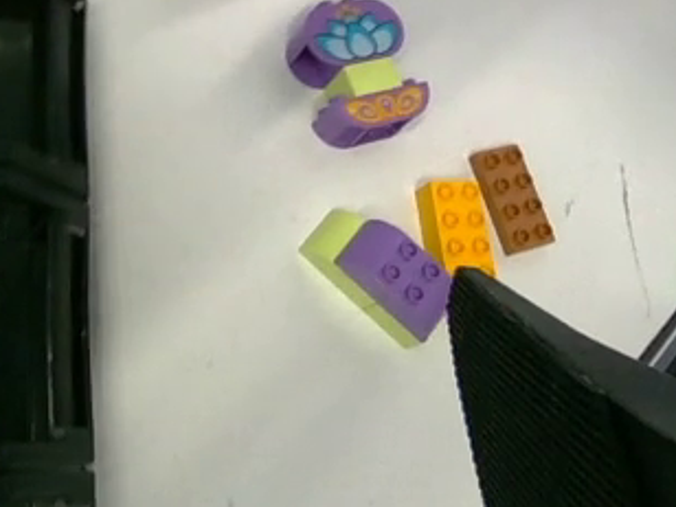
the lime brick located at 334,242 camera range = 46.5 cm
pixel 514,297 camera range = 13.1 cm
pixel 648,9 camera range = 62.4 cm
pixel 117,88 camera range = 45.2 cm
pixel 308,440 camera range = 44.5 cm
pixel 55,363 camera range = 36.7 cm
